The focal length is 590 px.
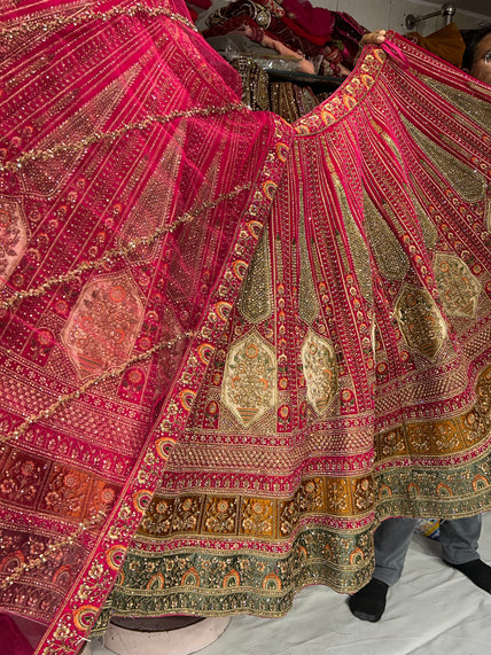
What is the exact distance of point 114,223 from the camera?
2.78 feet

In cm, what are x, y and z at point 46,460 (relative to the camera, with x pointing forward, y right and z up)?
(76, -26, -17)

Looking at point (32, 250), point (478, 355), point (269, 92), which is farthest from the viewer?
point (269, 92)

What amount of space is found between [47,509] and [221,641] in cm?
75

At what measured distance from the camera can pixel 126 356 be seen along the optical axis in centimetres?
83

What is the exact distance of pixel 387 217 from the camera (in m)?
1.17

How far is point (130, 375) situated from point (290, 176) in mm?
468

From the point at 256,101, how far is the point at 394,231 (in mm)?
597

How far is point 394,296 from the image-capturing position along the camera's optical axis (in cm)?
117

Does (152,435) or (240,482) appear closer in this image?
(152,435)

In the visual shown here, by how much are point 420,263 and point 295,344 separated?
1.11 feet

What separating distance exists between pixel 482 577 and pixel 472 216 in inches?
35.8

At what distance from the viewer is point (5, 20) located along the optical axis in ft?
2.41

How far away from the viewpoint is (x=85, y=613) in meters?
0.72

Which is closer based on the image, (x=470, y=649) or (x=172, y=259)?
(x=172, y=259)

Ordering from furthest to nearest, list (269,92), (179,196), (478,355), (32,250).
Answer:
(269,92)
(478,355)
(179,196)
(32,250)

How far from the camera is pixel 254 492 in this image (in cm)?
96

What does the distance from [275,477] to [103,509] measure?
0.31m

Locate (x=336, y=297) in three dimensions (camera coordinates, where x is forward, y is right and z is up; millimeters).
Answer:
(1074, 164, 53)

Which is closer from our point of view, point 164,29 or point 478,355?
point 164,29

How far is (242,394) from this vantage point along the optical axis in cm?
97

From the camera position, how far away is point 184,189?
0.93 meters

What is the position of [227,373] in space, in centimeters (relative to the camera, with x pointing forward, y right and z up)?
(97, -3, -8)
